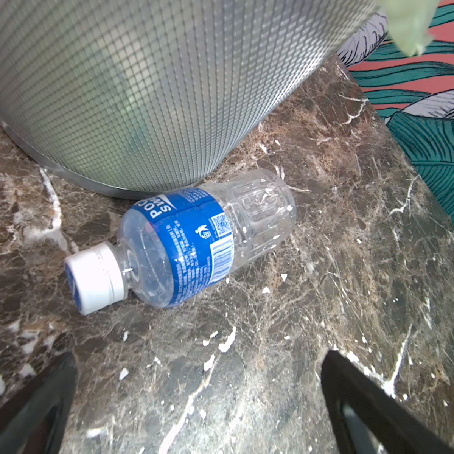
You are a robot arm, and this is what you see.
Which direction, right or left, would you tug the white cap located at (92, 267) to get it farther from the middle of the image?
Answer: Left.
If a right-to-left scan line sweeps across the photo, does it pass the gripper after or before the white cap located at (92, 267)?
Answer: Before.
